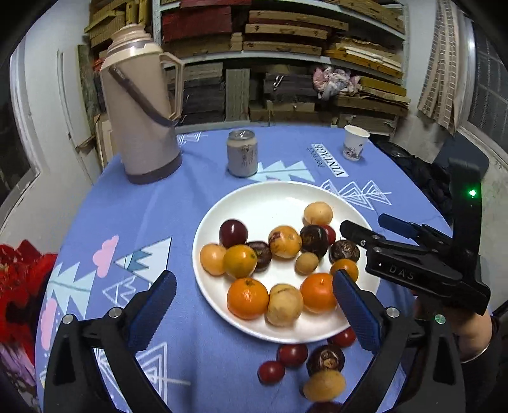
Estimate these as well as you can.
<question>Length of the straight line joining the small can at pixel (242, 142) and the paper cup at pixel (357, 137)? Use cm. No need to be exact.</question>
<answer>About 30 cm.</answer>
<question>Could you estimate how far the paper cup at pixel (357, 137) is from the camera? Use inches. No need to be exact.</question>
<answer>About 17 in.</answer>
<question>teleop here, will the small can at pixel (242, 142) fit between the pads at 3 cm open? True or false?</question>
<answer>False.</answer>
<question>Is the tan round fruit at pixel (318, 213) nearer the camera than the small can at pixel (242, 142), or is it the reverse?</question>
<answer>The tan round fruit.</answer>
